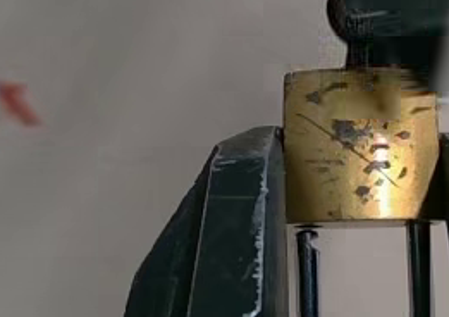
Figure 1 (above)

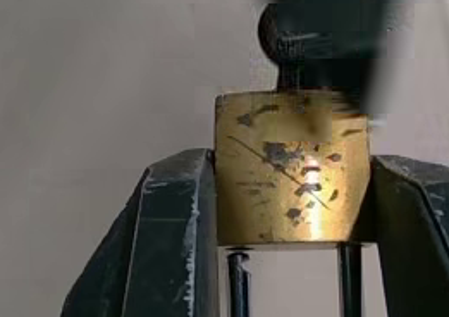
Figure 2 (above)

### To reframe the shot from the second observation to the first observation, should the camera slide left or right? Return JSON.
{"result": "left"}

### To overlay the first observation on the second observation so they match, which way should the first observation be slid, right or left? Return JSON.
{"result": "left"}

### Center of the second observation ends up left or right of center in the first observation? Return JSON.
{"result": "right"}

